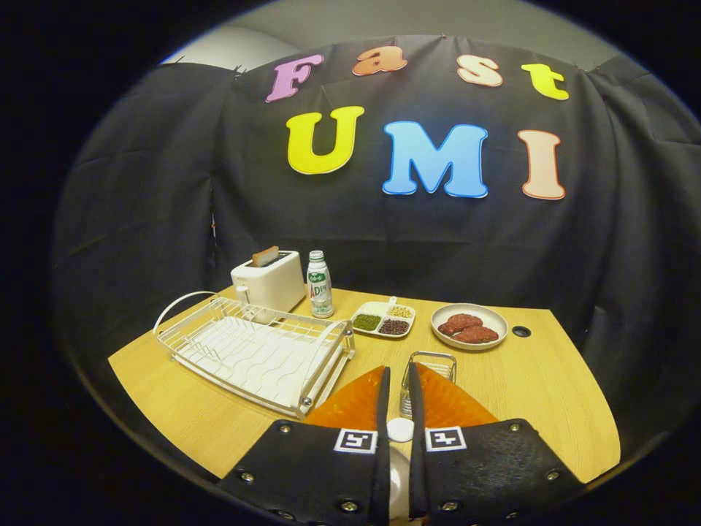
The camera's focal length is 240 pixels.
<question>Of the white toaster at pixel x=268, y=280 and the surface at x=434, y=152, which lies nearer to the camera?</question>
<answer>white toaster at pixel x=268, y=280</answer>
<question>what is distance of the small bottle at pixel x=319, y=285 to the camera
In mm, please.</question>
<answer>612</answer>
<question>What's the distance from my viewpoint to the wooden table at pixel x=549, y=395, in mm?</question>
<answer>250</answer>
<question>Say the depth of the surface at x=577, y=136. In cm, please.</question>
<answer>43.9</answer>
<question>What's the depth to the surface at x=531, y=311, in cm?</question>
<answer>57.4</answer>
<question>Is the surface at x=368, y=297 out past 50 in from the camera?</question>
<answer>Nope</answer>
